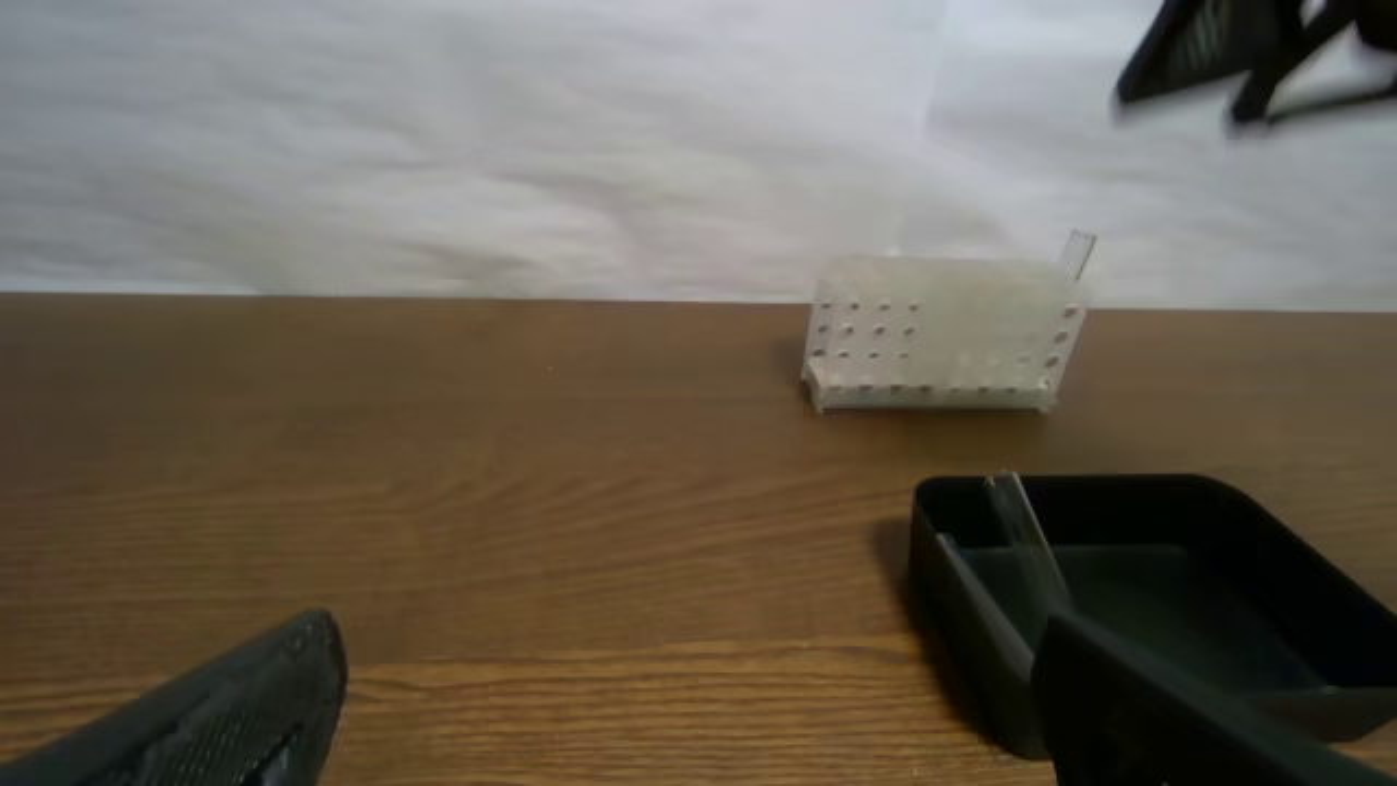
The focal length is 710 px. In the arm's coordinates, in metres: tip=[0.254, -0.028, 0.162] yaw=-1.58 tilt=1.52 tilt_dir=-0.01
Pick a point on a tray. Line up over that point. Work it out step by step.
Tray: at (968, 594)
Going straight down, the gripper lands: below the image
Offset right in the image ~ 0.123 m
Offset up in the image ~ 0.154 m
Image right, in the arm's axes = (cos(yaw), sin(yaw)) = (cos(-1.58), sin(-1.58)) = (-0.009, -1.000)
Image up, in the arm's axes = (-sin(yaw), cos(yaw)) = (1.000, -0.009)
Move = offset right * image right + offset up * image up = 0.123 * (-0.009, -1.000) + 0.154 * (1.000, -0.009) = (0.153, -0.124) m
Goal = tip + move = (0.254, -0.028) + (0.153, -0.124) = (0.407, -0.152) m
Distance to move = sqrt(0.153**2 + (-0.124)**2) = 0.197 m
Lined up to begin with (within 0.02 m)? 0.197 >= 0.02, so no
